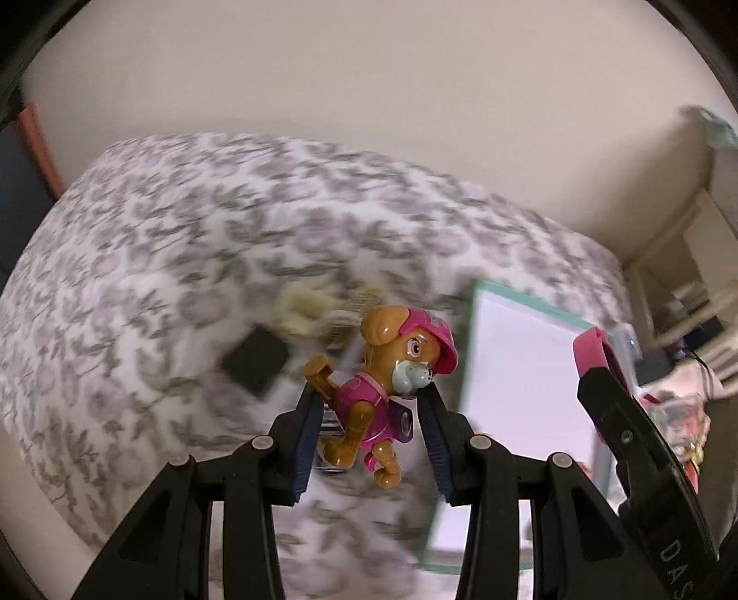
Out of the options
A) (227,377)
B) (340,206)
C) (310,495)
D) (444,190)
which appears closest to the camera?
(310,495)

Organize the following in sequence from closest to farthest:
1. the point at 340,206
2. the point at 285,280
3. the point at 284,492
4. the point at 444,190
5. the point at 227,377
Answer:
the point at 284,492 < the point at 227,377 < the point at 285,280 < the point at 340,206 < the point at 444,190

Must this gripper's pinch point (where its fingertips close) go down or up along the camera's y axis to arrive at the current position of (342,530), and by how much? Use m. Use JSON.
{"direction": "down", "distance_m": 0.146}

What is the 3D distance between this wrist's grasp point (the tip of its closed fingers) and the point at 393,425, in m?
0.022

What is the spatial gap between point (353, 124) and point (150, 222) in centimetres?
34.9

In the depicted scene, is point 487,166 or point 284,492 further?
point 487,166

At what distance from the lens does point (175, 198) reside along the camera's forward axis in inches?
12.92

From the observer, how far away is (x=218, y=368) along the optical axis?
23.9cm

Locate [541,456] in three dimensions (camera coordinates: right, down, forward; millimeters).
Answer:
(183, 146, 232)

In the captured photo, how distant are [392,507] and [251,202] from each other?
0.385 meters

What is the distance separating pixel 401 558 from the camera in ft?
0.599

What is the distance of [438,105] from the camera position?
1.071 feet

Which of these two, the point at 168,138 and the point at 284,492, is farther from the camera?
the point at 168,138

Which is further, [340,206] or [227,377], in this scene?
[340,206]

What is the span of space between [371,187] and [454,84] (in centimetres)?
20.7

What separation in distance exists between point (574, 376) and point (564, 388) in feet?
0.086

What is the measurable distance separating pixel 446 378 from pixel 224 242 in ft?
0.955

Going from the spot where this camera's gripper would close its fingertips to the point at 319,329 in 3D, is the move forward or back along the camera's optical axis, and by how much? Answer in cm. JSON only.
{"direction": "forward", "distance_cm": 11.2}

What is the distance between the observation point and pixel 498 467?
0.063 metres

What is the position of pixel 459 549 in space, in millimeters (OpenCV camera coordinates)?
(85, 215, 186)

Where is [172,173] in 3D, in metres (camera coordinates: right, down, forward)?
(-0.335, -0.247, 0.355)

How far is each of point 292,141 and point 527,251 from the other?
0.417m

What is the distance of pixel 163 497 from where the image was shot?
0.049 m

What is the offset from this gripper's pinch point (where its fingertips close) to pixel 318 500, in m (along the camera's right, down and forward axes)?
(-0.041, 0.120, 0.071)

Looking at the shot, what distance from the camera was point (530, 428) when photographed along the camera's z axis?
0.803ft

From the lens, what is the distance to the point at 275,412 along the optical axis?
0.230 metres

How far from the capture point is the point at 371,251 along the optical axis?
31.6 centimetres
